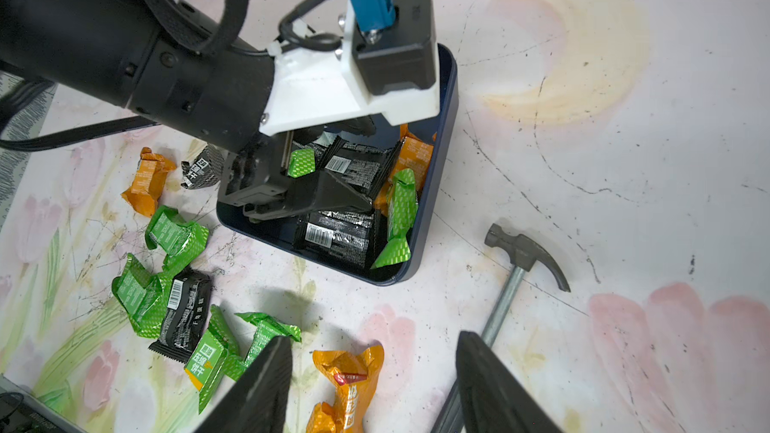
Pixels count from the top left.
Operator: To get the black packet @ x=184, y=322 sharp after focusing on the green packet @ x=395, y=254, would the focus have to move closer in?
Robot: No
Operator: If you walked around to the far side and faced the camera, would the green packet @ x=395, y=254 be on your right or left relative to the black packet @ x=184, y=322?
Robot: Left
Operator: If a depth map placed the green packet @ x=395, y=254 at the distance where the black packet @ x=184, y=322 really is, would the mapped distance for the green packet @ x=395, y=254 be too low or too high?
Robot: Too high
